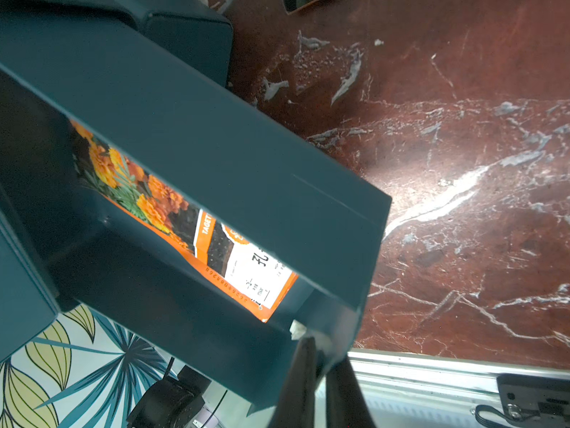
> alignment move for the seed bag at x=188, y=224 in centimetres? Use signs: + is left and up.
[+8.9, +0.8]
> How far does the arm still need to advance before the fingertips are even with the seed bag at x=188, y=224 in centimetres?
7.9
